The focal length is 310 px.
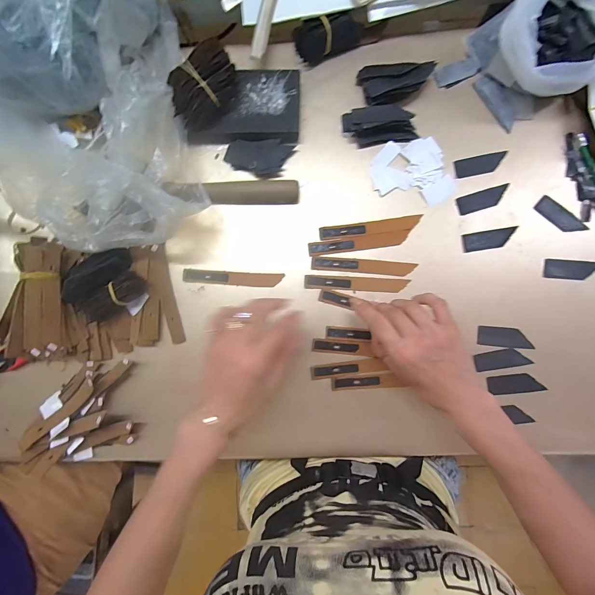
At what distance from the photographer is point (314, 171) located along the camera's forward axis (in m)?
0.389

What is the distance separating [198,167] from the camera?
385 mm

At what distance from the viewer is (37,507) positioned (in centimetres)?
46.3

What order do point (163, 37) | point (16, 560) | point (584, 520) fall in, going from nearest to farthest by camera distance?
point (584, 520), point (163, 37), point (16, 560)

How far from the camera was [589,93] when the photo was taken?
35.9 cm

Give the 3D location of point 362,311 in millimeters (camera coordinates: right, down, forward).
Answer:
(68, 15, 322)

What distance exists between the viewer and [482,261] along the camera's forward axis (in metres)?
0.371

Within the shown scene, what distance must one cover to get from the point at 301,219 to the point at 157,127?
7.57 inches

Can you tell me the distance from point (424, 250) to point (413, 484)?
28.4 cm

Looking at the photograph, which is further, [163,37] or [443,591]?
[163,37]

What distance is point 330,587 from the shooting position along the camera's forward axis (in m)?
0.188

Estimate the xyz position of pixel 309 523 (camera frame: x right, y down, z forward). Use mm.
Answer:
(11, 204, 278)

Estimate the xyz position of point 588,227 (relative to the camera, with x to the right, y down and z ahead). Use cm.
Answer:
(34.8, -8.4, 36.8)

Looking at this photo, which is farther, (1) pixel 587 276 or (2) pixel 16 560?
(2) pixel 16 560

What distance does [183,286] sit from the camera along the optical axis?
0.382m

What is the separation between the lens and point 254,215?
394 millimetres

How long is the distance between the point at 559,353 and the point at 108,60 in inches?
24.46

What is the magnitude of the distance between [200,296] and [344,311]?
17.9 centimetres

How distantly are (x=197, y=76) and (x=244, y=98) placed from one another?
0.185 feet

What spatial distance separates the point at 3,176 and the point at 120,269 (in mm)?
150

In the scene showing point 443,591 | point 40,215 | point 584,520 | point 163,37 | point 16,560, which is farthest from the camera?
point 16,560

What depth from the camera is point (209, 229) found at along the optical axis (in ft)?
1.290

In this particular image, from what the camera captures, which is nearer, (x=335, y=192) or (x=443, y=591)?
(x=443, y=591)
